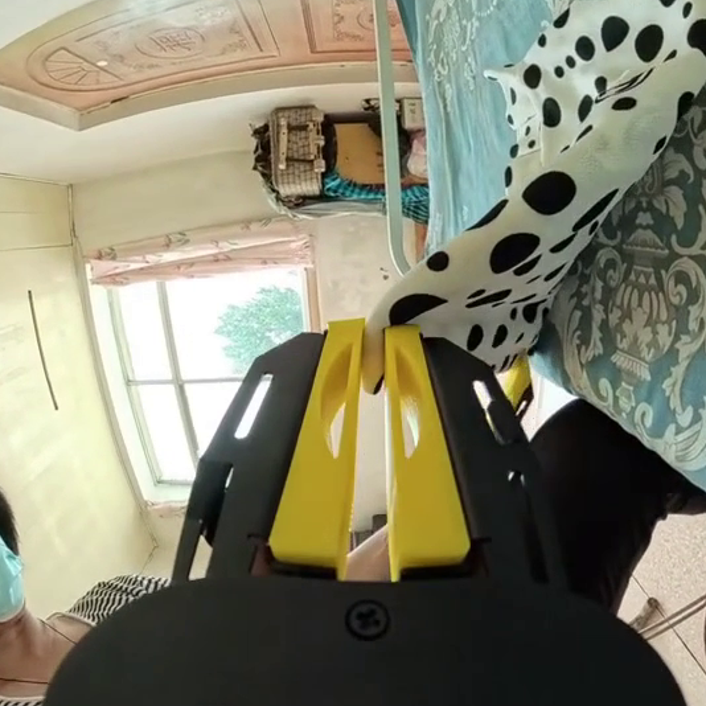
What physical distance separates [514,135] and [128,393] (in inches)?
185.66

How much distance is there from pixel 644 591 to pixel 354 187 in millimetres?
2706

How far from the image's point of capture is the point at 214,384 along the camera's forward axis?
3995 millimetres

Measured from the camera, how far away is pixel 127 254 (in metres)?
3.109

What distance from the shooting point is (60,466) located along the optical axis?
2.918 m

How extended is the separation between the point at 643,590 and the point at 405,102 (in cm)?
273.1

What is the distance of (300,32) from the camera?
1.354 meters

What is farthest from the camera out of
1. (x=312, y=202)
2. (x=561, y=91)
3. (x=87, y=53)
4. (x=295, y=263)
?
(x=295, y=263)

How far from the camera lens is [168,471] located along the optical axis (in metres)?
4.509

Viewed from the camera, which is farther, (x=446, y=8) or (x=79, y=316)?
(x=79, y=316)

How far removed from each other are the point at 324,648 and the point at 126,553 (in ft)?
17.213

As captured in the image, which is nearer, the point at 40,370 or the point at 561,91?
the point at 561,91

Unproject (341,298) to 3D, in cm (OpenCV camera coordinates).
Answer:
(-10.6, -50.0, 336.0)

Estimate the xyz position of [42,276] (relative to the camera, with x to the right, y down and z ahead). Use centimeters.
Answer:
(-295.3, -67.3, 276.5)

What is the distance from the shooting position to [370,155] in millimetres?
2310

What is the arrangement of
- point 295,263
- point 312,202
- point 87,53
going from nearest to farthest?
point 87,53 → point 312,202 → point 295,263

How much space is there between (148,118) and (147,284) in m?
2.018

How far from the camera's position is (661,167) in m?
0.177

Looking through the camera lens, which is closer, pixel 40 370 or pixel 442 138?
pixel 442 138

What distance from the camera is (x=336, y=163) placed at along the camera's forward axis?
2.299 meters

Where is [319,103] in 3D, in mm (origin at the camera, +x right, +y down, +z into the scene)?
(-237, -1622, 2093)

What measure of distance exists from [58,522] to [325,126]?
4.191 metres

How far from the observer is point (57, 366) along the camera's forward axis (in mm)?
3015
